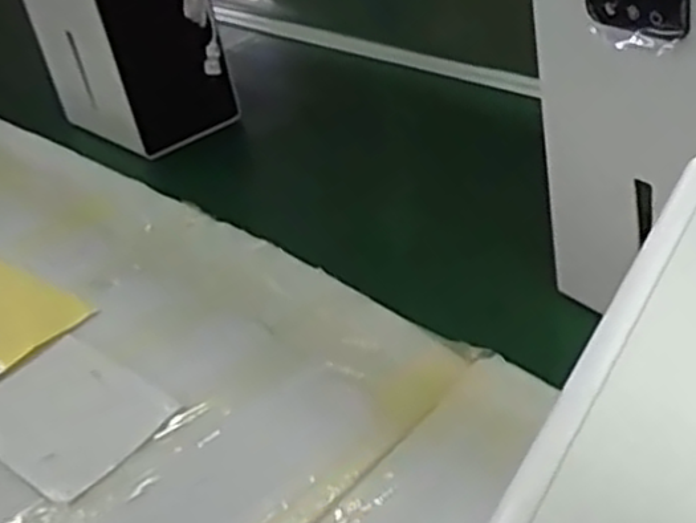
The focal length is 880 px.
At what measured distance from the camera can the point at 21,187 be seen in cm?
112.0

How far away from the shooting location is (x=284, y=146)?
1.213 metres

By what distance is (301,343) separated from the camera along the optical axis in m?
0.798

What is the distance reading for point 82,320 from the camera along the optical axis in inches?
34.31

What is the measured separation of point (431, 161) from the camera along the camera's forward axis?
120.9 cm

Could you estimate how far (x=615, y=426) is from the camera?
0.143m

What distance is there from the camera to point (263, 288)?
848mm

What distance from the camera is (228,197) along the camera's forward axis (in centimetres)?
120.5

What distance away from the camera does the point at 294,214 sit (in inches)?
47.85
